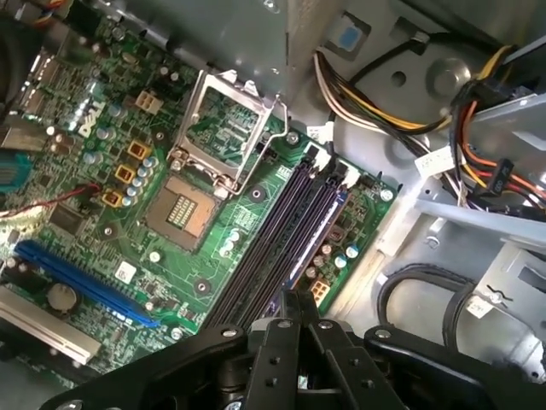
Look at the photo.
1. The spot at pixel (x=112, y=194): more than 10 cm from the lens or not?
Yes.
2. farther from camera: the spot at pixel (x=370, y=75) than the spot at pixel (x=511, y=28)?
Yes.
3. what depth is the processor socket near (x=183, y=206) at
The depth is 23 cm.
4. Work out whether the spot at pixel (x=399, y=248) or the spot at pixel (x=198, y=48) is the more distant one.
My answer is the spot at pixel (x=399, y=248).
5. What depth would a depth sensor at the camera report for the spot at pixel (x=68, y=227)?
23 cm from the camera.
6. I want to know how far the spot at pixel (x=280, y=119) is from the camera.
The camera is 22 cm from the spot at pixel (x=280, y=119).
